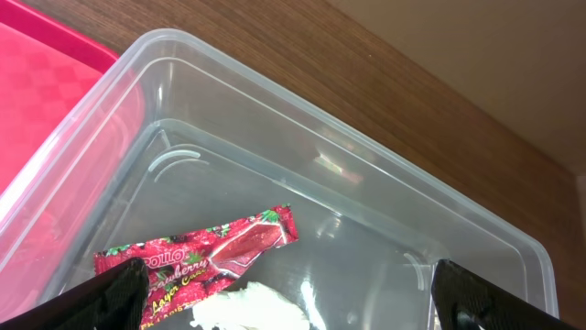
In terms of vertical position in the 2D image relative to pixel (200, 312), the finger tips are further up.
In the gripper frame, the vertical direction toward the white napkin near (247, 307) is down.
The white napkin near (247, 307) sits 12 centimetres from the gripper's fingertips.
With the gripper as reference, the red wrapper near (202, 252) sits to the left.
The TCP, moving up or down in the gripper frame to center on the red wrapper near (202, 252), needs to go 6 centimetres down.
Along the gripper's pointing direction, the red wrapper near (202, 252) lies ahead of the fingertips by 8 centimetres.
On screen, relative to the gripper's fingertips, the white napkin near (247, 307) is lower.
